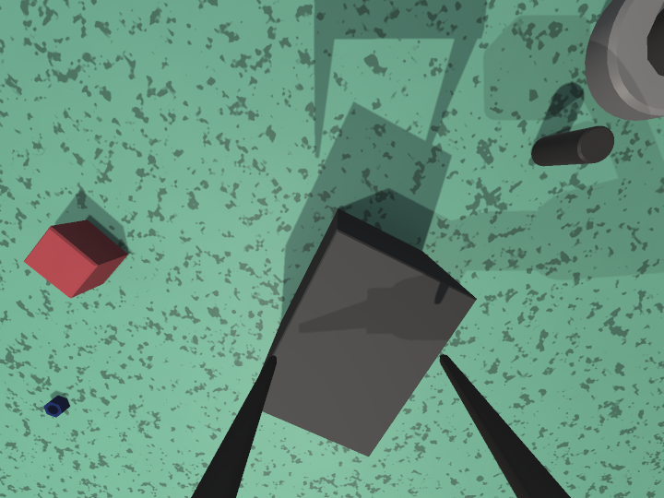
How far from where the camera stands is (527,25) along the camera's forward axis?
7.57 inches

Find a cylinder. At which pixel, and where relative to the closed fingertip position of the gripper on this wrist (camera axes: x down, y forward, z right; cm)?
(574, 147), offset (-11.0, 4.9, 13.6)

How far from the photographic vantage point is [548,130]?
20.8cm

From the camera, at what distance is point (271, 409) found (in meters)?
0.16

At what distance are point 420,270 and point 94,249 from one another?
23.8cm

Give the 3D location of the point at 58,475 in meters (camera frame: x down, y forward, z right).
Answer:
(0.242, 0.303, -0.292)

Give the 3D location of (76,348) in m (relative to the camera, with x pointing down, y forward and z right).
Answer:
(0.092, 0.264, -0.238)

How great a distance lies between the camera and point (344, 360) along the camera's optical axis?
15.0 centimetres

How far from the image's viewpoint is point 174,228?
0.23 meters

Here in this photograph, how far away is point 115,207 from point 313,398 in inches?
8.48

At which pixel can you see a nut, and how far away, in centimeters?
(56,406), 27.0 centimeters

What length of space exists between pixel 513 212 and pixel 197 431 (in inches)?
13.92

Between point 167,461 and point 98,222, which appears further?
point 167,461

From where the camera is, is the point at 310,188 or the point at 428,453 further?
the point at 428,453

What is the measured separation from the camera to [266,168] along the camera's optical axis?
220mm

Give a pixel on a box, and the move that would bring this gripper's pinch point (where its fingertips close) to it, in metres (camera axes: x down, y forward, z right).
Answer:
(361, 334), offset (-0.004, 0.022, 0.004)

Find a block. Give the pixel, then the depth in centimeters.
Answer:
(75,257), 20.6 centimeters

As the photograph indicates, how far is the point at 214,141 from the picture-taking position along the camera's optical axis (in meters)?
0.22

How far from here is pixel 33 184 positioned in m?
0.23

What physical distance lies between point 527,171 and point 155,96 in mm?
284
